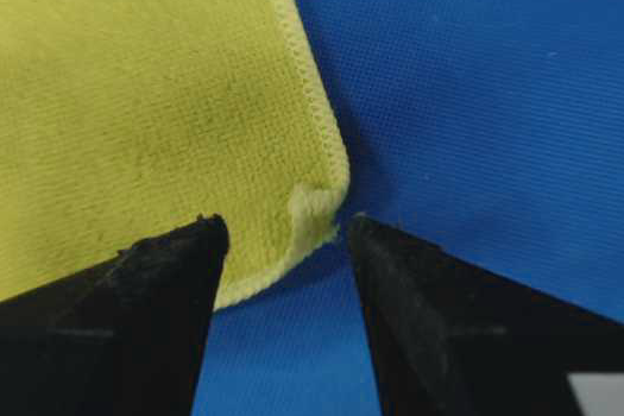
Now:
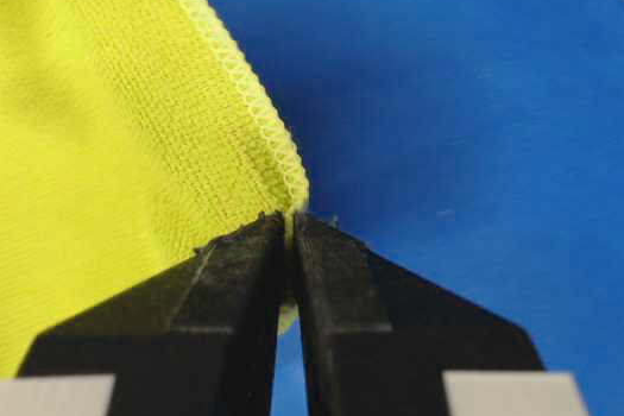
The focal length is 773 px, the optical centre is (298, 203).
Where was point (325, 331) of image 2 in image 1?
on the gripper
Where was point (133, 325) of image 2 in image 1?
on the gripper
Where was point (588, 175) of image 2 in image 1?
out of view
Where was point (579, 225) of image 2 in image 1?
out of view
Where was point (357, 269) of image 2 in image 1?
on the gripper
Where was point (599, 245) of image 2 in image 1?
out of view
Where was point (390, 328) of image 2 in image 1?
on the gripper
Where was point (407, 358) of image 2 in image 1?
on the gripper
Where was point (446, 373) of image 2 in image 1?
on the gripper
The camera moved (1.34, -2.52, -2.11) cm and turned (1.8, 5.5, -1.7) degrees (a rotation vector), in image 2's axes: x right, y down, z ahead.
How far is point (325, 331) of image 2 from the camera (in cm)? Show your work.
Same point in image 1: it moves with the camera, so can't triangulate
Estimated depth ≈ 9.4 cm
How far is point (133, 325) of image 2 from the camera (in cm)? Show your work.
Same point in image 1: it moves with the camera, so can't triangulate
Estimated depth ≈ 8.8 cm
